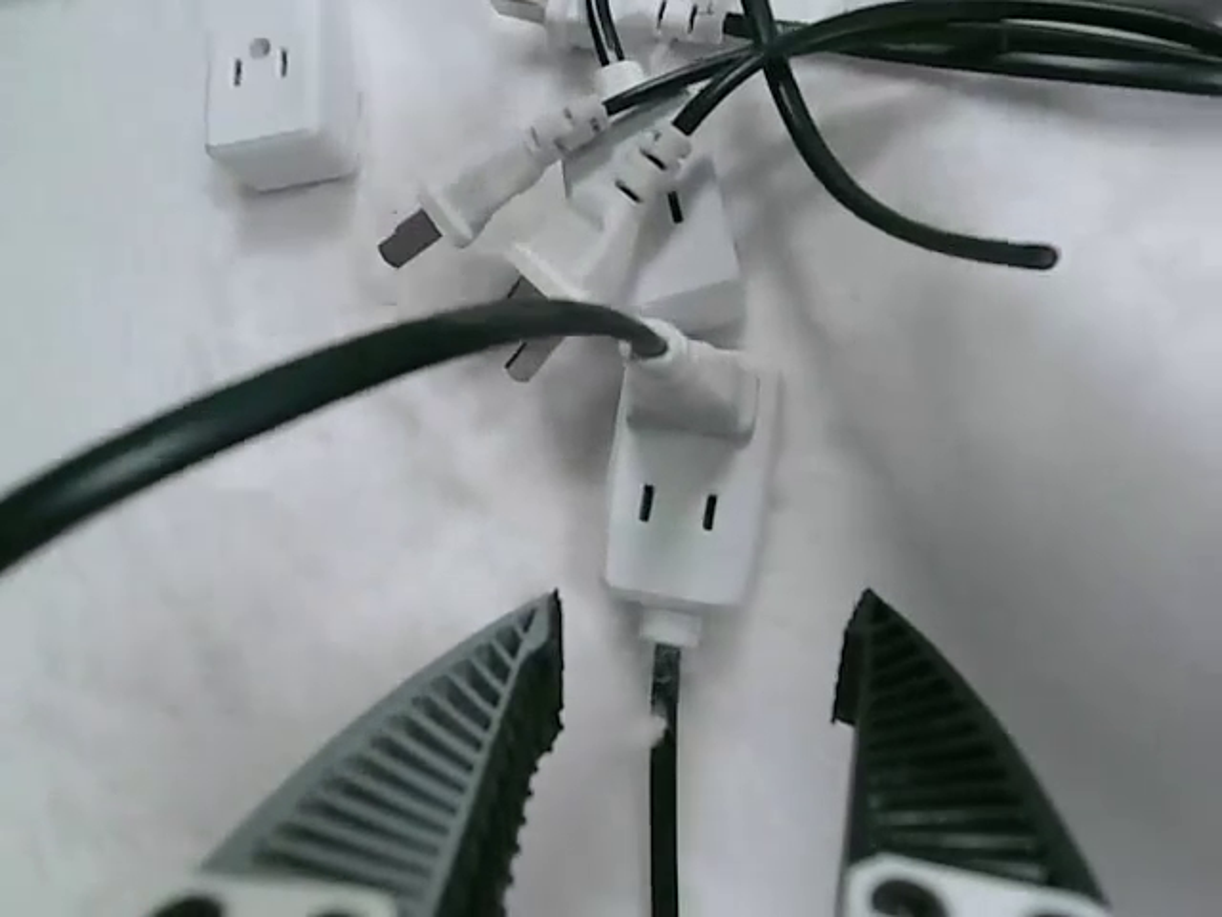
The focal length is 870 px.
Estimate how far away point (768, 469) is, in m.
0.15
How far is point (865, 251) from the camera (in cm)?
16.1
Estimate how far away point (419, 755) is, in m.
0.10
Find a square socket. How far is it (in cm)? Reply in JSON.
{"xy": [283, 86], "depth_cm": 18.5}
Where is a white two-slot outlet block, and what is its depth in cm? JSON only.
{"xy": [692, 505], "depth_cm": 15.2}
